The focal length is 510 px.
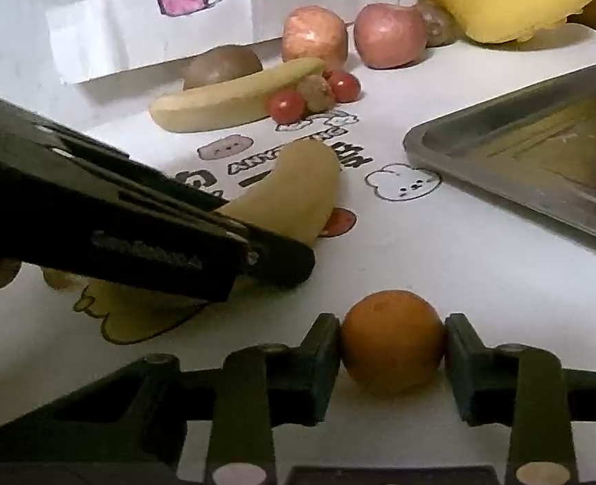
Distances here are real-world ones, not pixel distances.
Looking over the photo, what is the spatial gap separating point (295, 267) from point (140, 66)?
0.298m

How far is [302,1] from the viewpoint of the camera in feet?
1.514

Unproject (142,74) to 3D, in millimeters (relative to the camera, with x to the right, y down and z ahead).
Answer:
(-139, -140, 419)

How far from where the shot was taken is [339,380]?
0.557 ft

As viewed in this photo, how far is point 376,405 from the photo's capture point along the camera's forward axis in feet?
0.520

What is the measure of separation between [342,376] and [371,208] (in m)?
0.109

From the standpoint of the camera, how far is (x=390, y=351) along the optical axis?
0.132 m

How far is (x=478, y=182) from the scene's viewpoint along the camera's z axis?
0.240 m

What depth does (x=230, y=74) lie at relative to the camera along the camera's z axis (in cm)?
38.5

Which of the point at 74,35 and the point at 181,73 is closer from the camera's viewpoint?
the point at 74,35

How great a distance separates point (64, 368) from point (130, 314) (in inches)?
1.51

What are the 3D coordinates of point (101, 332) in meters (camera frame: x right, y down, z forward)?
(-0.085, 0.039, 0.208)

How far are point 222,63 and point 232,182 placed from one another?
0.137m

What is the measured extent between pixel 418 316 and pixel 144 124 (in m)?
0.339

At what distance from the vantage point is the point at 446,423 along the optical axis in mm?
147

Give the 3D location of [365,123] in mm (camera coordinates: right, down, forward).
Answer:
(46, -82, 350)

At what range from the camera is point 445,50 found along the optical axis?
19.21 inches

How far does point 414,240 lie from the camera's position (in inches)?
9.04

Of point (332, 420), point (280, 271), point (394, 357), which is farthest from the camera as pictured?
point (280, 271)

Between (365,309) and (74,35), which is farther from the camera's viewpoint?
(74,35)

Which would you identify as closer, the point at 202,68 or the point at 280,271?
the point at 280,271

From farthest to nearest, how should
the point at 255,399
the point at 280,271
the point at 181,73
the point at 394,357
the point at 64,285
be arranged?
the point at 181,73, the point at 64,285, the point at 280,271, the point at 394,357, the point at 255,399

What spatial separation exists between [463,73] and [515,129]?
0.450 ft
